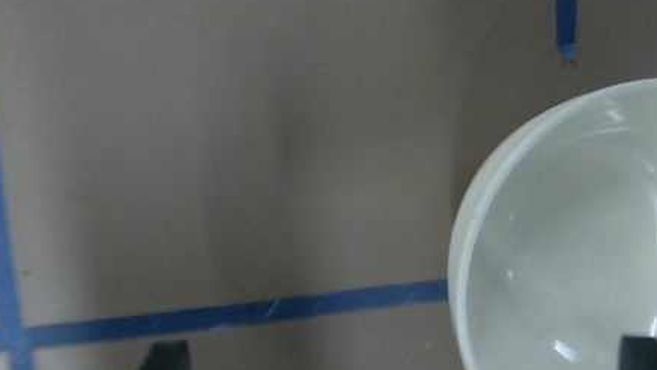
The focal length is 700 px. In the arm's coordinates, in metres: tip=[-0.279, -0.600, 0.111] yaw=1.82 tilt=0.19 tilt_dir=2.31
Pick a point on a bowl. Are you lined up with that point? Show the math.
Bowl: pixel (653, 205)
Where the gripper would land: (324, 232)
Offset right in the picture: about 0.146 m
Offset up in the picture: about 0.005 m
Picture right, in the arm's axes = (cos(yaw), sin(yaw)) = (cos(1.82), sin(1.82)) = (-0.247, 0.969)
Picture up, in the arm's axes = (-sin(yaw), cos(yaw)) = (-0.969, -0.247)
Move = offset right * picture right + offset up * picture up = 0.146 * (-0.247, 0.969) + 0.005 * (-0.969, -0.247) = (-0.041, 0.140) m
Goal = tip + move = (-0.279, -0.600) + (-0.041, 0.140) = (-0.320, -0.460) m
Distance to move = sqrt((-0.041)^2 + 0.140^2) = 0.146 m
Lined up (within 0.02 m)? 0.146 >= 0.02, so no
